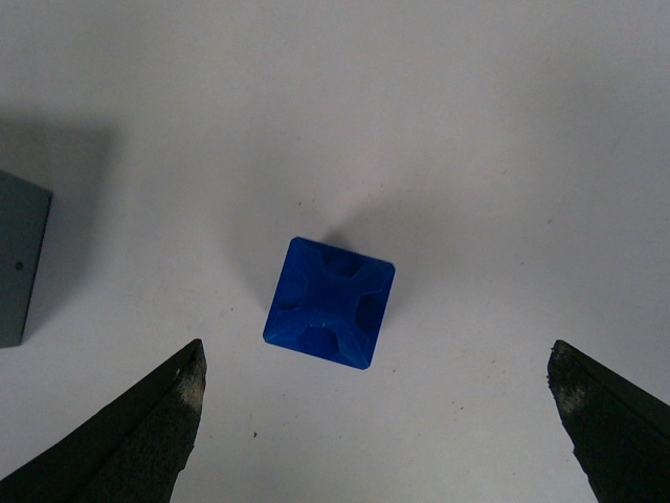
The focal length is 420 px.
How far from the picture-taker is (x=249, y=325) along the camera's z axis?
8.83 inches

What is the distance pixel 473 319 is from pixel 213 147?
0.570 ft

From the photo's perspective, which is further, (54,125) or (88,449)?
(54,125)

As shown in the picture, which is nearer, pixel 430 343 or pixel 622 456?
pixel 622 456

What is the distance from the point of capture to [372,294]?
153 millimetres

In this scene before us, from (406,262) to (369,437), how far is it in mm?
95

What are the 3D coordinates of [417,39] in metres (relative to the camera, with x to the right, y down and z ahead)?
(0.048, -0.129, 0.245)

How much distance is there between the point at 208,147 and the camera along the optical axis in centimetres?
23.5

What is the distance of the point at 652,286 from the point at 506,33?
0.169 meters

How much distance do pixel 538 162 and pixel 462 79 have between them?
0.216ft

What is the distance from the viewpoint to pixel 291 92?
9.45 inches

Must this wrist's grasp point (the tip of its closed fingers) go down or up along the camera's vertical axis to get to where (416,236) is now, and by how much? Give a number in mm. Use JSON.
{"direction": "up", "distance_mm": 34}

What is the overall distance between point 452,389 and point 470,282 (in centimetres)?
5.8

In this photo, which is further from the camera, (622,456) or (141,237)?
(141,237)

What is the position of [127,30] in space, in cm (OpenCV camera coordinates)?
(-12.3, -13.3, 24.3)

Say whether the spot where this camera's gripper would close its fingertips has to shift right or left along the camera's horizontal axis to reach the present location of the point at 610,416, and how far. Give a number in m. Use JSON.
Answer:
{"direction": "right", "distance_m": 0.045}

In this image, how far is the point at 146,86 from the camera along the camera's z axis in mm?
239

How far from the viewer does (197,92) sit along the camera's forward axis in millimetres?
239

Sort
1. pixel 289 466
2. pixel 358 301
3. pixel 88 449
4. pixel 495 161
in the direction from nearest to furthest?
1. pixel 88 449
2. pixel 358 301
3. pixel 289 466
4. pixel 495 161

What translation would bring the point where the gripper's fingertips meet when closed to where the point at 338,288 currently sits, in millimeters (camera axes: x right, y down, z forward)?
(-7, -11, 46)

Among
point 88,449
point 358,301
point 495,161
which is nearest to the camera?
point 88,449

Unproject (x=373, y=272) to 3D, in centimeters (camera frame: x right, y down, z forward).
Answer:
(1.3, 0.6, 14.8)

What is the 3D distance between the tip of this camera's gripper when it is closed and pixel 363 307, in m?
0.053

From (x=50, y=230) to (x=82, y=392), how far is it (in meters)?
0.090

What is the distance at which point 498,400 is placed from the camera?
8.77 inches

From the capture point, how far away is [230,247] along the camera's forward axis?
0.229 meters

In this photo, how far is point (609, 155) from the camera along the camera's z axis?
240 mm
